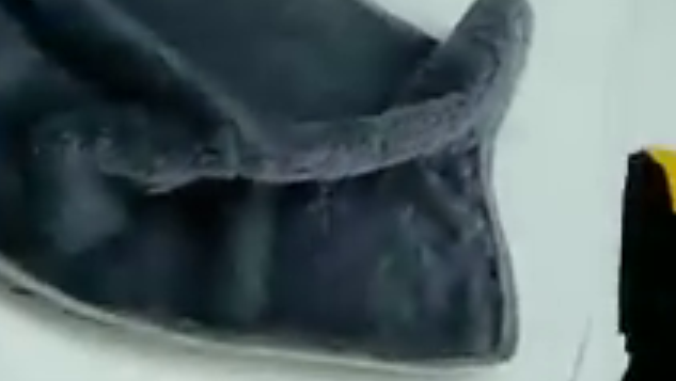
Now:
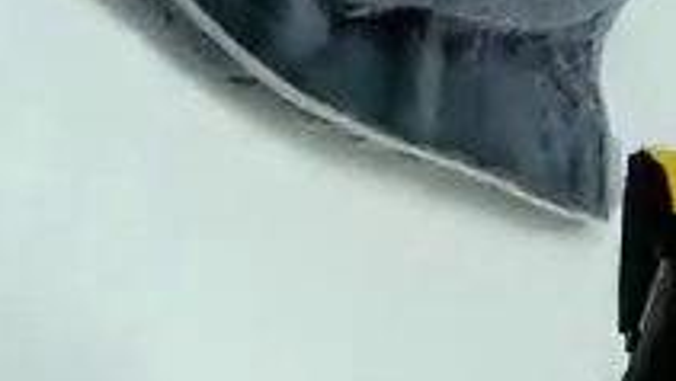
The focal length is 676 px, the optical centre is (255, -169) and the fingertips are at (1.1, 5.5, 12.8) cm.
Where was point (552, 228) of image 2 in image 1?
out of view
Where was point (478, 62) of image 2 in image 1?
[326, 210]
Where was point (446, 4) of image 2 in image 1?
[253, 173]
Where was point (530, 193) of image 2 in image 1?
[394, 360]
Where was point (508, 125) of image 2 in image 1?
[366, 280]
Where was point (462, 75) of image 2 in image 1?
[303, 232]
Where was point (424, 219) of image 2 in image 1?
out of view
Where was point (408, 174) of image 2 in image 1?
[238, 360]
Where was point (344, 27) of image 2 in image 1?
[144, 208]
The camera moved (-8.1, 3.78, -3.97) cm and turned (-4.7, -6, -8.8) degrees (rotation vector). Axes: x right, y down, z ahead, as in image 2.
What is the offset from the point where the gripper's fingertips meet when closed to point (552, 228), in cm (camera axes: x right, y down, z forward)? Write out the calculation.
In image 1: out of view, so can't triangulate
Estimated depth ≈ 27.1 cm
Right of the camera ≈ 14.8 cm
Down from the camera ≈ 19.9 cm
Offset = (right, down, depth) − fingertips = (14.8, 19.9, 27.1) − (1.1, 5.5, 12.8) = (13.7, 14.4, 14.3) cm
Between the fingers? no
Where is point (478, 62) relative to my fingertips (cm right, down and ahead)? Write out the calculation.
In image 1: (326, 210)
Lens distortion: too large to triangulate
Estimated depth ≈ 32.3 cm
Right of the camera ≈ 11.6 cm
Down from the camera ≈ 12.0 cm
Offset = (right, down, depth) − fingertips = (11.6, 12.0, 32.3) − (1.1, 5.5, 12.8) = (10.5, 6.5, 19.5) cm
Between the fingers? no
